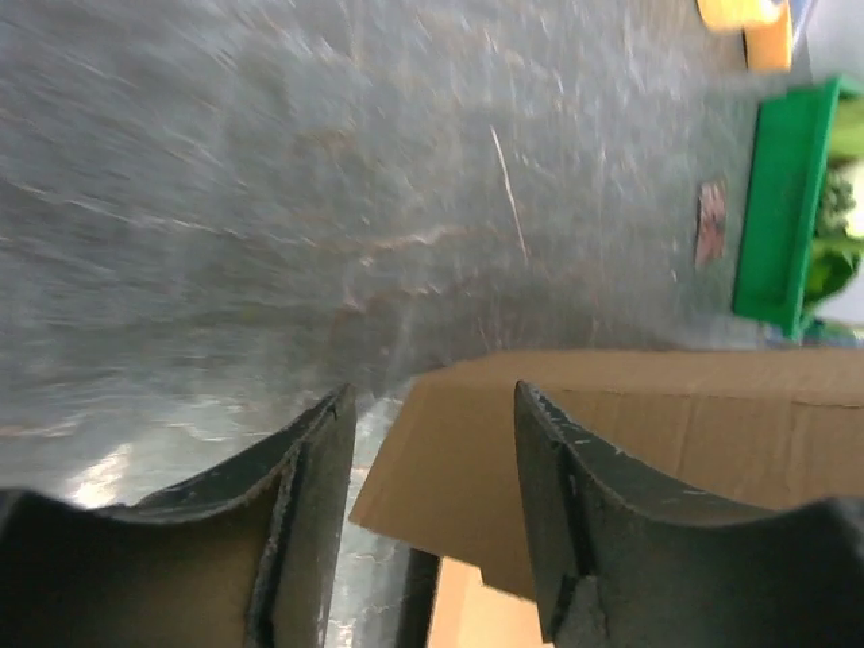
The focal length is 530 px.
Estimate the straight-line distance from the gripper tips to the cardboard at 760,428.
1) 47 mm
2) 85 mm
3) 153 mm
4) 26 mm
2)
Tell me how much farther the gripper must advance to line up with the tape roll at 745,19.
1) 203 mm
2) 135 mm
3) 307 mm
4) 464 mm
3)
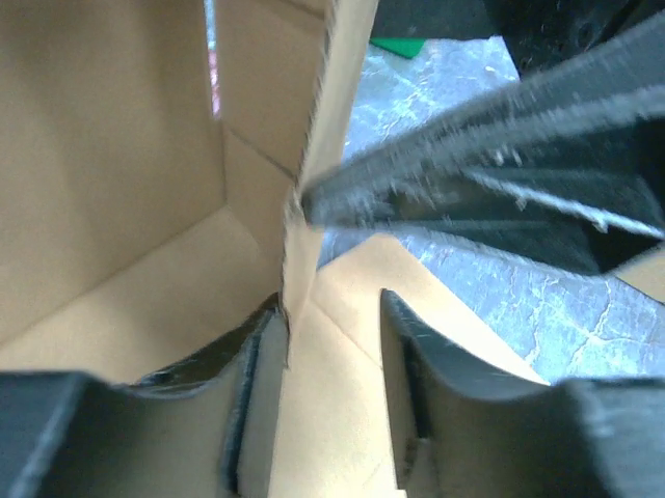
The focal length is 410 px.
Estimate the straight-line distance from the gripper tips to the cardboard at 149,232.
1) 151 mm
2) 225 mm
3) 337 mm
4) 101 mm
4)
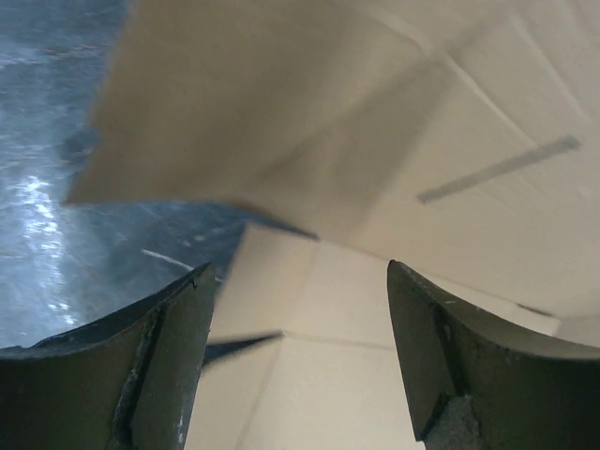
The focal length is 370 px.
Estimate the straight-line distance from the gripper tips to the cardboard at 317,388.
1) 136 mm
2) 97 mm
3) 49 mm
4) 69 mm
1)
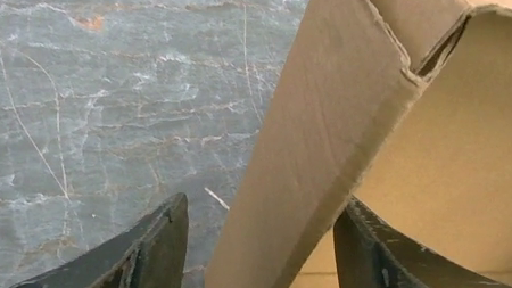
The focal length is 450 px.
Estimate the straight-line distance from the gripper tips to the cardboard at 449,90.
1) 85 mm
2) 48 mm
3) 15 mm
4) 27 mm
1)
